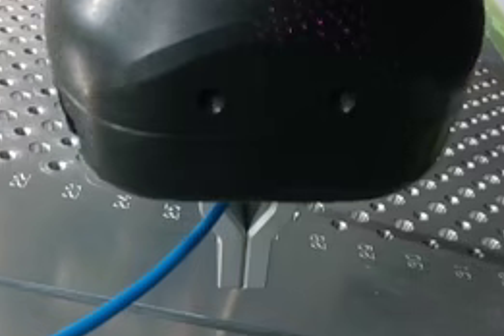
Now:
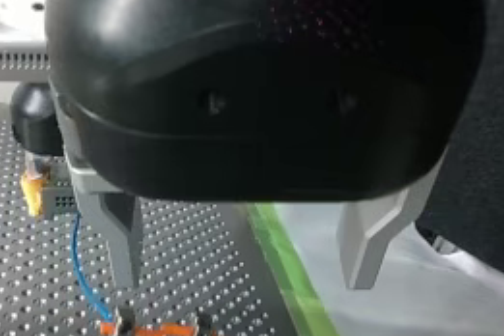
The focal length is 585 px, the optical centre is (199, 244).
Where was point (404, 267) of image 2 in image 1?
out of view
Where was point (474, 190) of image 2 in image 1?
out of view
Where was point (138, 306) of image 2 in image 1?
hidden
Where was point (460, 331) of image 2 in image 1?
out of view
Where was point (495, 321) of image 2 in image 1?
out of view
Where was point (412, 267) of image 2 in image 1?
out of view
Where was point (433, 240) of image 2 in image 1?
out of view
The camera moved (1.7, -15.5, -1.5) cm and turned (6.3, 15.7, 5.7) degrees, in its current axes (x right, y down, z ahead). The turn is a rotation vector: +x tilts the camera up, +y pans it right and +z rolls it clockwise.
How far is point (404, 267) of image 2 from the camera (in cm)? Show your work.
Same point in image 1: out of view, so can't triangulate
Depth by eye ≈ 71.5 cm
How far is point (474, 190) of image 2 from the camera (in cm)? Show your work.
Same point in image 1: out of view, so can't triangulate
Depth by eye ≈ 79.2 cm
